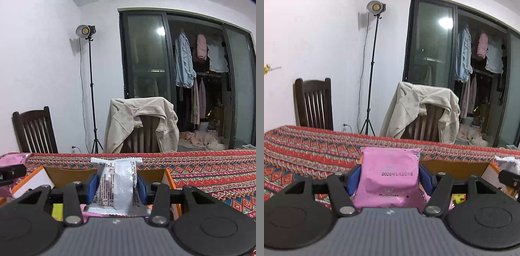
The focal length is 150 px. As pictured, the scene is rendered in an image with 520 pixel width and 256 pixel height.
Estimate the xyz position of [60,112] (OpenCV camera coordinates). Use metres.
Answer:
(-0.645, -0.159, 1.313)

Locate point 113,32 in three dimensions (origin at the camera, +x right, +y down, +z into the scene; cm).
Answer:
(-16.7, -129.6, 168.0)

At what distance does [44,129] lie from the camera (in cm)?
103.4

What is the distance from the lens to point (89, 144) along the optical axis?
6.071 feet

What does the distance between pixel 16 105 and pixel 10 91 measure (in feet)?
0.346

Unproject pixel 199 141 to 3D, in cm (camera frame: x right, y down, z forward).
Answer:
(159.2, 27.2, 299.6)

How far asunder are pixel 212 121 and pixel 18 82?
3941 millimetres

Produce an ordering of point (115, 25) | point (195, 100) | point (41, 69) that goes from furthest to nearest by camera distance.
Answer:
point (195, 100)
point (115, 25)
point (41, 69)

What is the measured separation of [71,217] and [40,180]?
1.132 feet

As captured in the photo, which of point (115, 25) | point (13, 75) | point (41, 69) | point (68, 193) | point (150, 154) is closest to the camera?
point (68, 193)

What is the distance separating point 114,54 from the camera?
1739 mm

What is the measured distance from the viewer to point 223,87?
3.143m

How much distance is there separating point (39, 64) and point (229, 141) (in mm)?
2743

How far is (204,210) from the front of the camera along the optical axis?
55 millimetres

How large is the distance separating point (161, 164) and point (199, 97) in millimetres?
2876

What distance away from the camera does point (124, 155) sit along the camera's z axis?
1.926 ft

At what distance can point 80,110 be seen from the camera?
68.15 inches

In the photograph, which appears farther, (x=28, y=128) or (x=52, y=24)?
(x=52, y=24)

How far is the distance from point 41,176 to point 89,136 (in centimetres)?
153.2

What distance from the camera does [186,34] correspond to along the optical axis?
7.166ft

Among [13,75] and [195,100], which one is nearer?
[13,75]

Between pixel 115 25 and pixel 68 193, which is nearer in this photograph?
pixel 68 193

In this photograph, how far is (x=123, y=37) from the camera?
5.736ft
